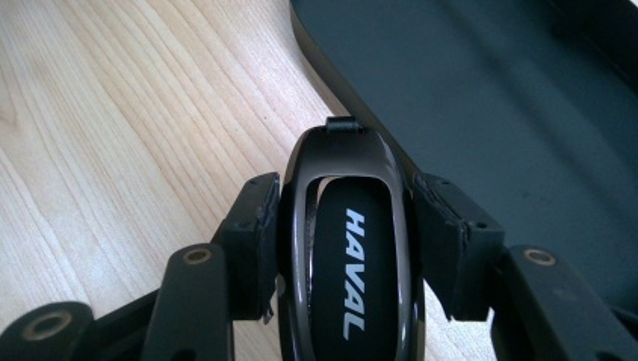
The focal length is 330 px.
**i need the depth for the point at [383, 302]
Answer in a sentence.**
The point at [383, 302] appears at a camera distance of 8.1 cm.

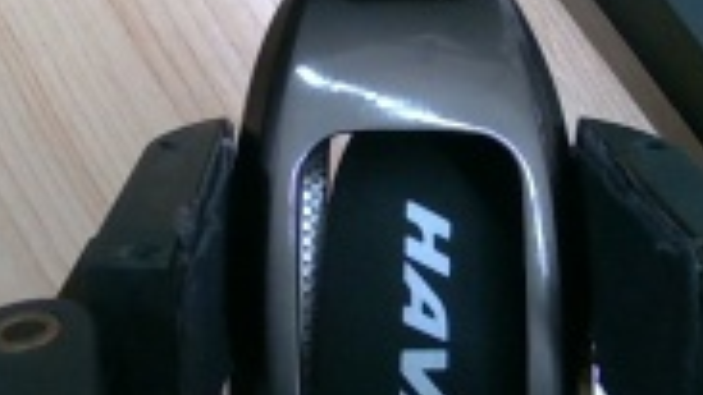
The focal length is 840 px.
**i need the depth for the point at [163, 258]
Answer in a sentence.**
The point at [163, 258] appears at a camera distance of 7.1 cm.

